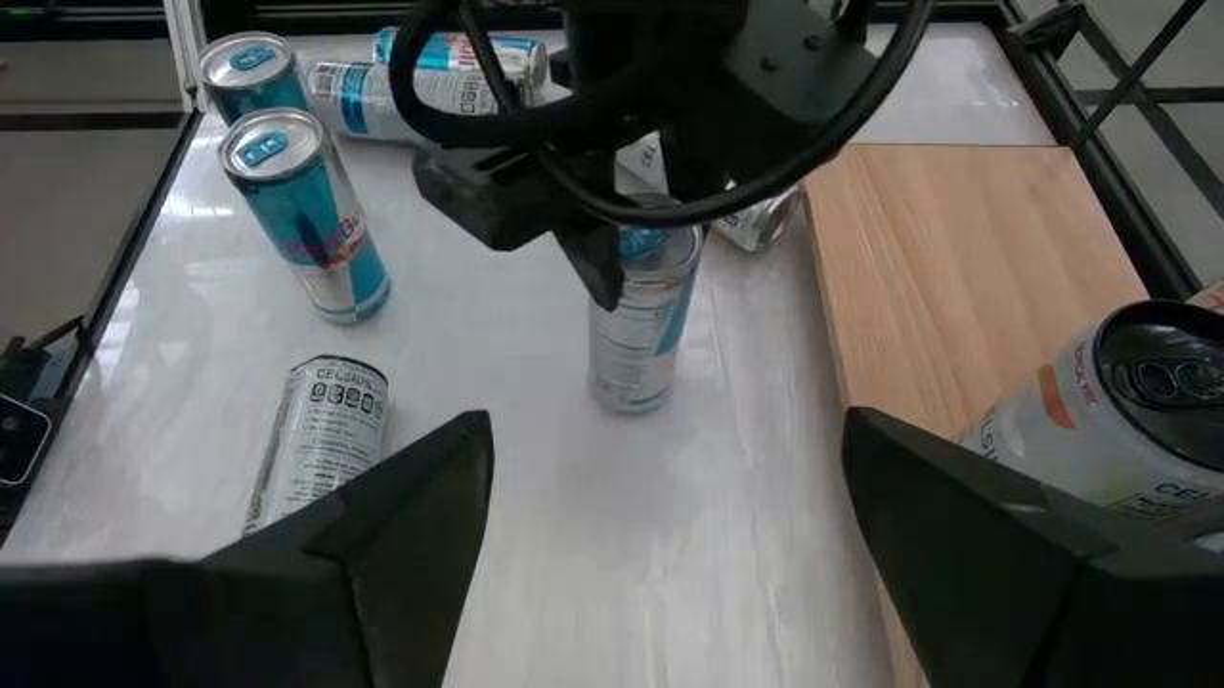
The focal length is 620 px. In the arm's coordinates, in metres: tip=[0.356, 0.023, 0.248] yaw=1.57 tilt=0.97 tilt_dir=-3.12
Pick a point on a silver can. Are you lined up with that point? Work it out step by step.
Silver can: at (1106, 429)
Where the gripper would land, going straight down: (641, 653)
Offset right in the image: about 0.127 m
Offset up in the image: about 0.031 m
Image right, in the arm's axes = (cos(yaw), sin(yaw)) = (cos(1.57), sin(1.57)) = (0.001, 1.000)
Image up, in the arm's axes = (-sin(yaw), cos(yaw)) = (-1.000, 0.001)
Move = offset right * image right + offset up * image up = 0.127 * (0.001, 1.000) + 0.031 * (-1.000, 0.001) = (-0.031, 0.127) m
New position = tip + move = (0.356, 0.023) + (-0.031, 0.127) = (0.325, 0.150) m
Distance to move = sqrt((-0.031)^2 + 0.127^2) = 0.131 m
Lined up (within 0.02 m)? 0.131 >= 0.02, so no
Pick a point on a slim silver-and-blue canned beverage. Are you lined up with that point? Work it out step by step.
Slim silver-and-blue canned beverage: at (249, 64)
Where the gripper would land, going straight down: (641, 653)
Offset right in the image: about -0.219 m
Offset up in the image: about 0.279 m
Image right, in the arm's axes = (cos(yaw), sin(yaw)) = (cos(1.57), sin(1.57)) = (0.001, 1.000)
Image up, in the arm's axes = (-sin(yaw), cos(yaw)) = (-1.000, 0.001)
Move = offset right * image right + offset up * image up = -0.219 * (0.001, 1.000) + 0.279 * (-1.000, 0.001) = (-0.279, -0.219) m
New position = tip + move = (0.356, 0.023) + (-0.279, -0.219) = (0.077, -0.196) m
Distance to move = sqrt((-0.279)^2 + (-0.219)^2) = 0.355 m
Lined up (within 0.02 m)? 0.355 >= 0.02, so no
